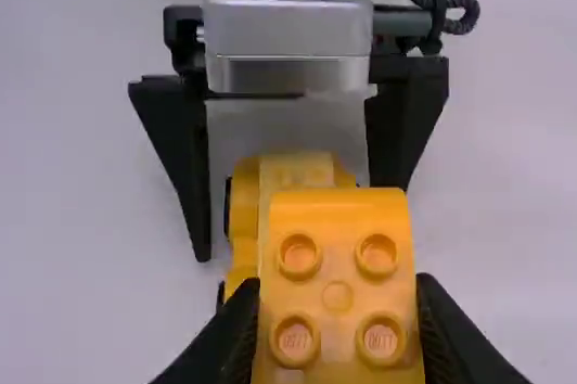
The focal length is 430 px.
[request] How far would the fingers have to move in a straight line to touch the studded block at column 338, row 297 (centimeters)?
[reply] 0.7 centimeters.
